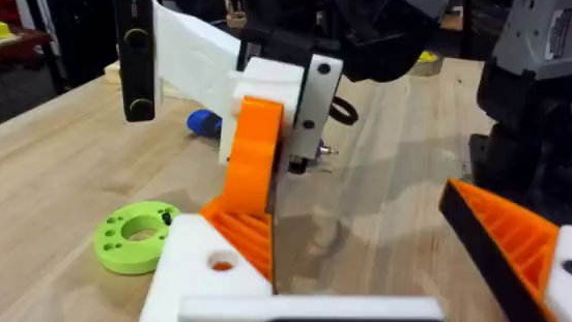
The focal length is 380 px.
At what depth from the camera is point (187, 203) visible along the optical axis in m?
0.435

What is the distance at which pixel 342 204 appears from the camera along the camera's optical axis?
0.442 meters

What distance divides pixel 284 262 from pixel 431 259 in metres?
0.144

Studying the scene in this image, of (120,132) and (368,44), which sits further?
(120,132)

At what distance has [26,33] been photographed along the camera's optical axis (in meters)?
1.378

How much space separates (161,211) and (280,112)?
0.267 meters

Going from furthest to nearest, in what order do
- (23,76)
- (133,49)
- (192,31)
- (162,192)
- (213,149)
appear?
(23,76)
(213,149)
(162,192)
(133,49)
(192,31)

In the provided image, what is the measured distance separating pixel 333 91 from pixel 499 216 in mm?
119

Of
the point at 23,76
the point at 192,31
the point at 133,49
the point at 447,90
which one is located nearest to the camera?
the point at 192,31

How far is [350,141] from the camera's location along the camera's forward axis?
56.4 cm

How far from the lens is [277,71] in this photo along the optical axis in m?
0.205

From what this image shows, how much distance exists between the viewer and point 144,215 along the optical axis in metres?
0.387

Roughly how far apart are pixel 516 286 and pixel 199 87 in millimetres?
230

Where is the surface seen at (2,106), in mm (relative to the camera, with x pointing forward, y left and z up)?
(2444, 1898, 368)

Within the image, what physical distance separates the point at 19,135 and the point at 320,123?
1.746 ft

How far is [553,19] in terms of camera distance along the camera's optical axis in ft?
1.137

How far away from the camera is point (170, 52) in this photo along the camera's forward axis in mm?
287

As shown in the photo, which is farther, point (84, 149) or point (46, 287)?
point (84, 149)

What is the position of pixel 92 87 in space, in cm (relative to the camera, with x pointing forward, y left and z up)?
(71.1, 37.2, 14.2)

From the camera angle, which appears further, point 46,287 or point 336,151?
point 336,151

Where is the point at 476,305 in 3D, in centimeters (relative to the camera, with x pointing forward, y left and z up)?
(33.4, -16.4, -12.6)

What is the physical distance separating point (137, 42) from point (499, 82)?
0.355 meters

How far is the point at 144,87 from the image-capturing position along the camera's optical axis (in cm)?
31.5
